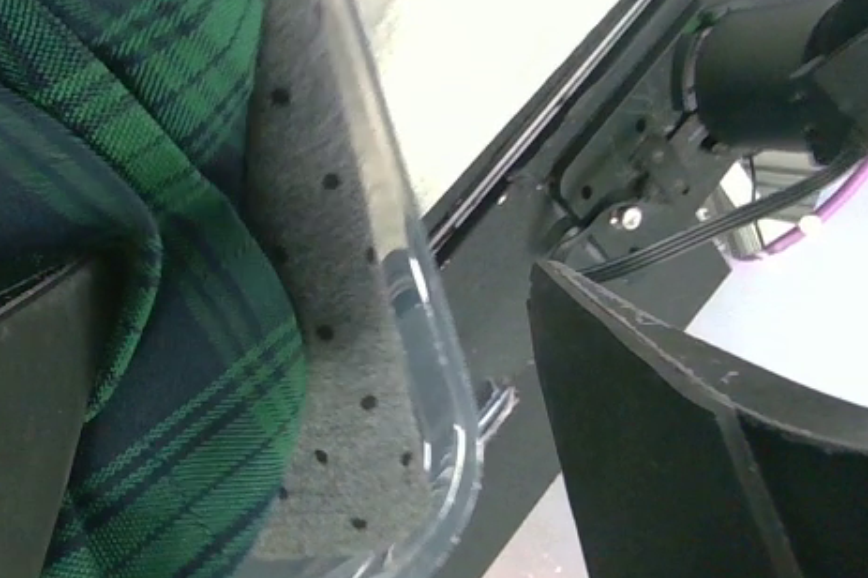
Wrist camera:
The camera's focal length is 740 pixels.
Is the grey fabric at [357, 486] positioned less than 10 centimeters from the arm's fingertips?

Yes.

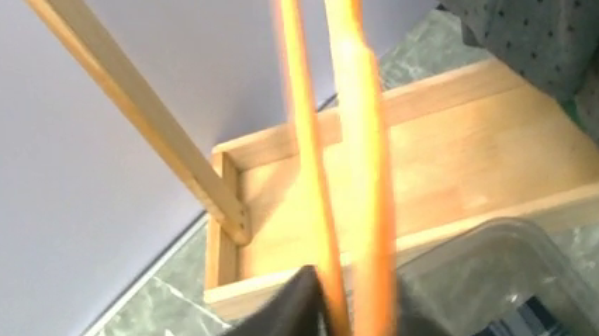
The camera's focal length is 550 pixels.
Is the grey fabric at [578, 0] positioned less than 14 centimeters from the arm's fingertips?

No.

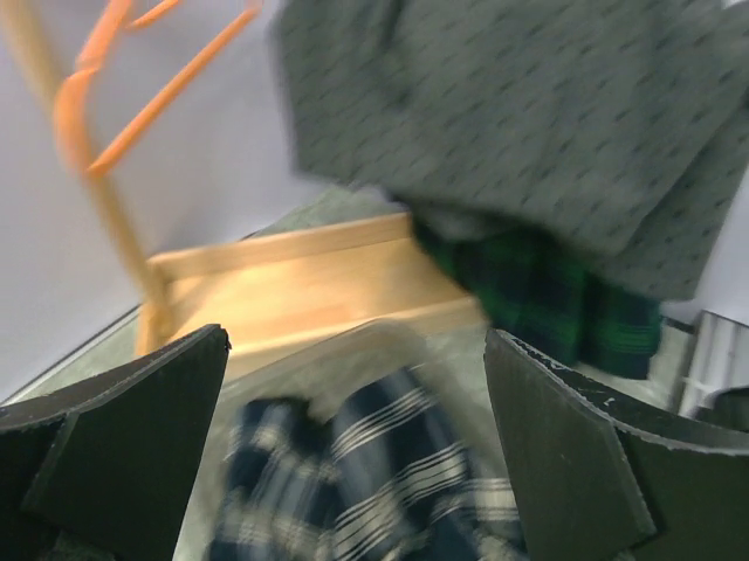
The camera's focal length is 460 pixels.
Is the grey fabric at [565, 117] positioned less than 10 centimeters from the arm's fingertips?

No.

